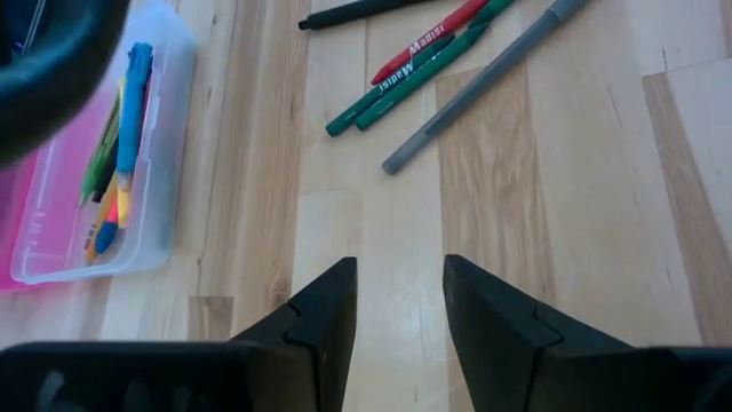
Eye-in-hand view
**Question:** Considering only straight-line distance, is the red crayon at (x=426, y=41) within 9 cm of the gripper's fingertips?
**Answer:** No

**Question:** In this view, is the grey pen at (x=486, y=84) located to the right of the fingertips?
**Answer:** Yes

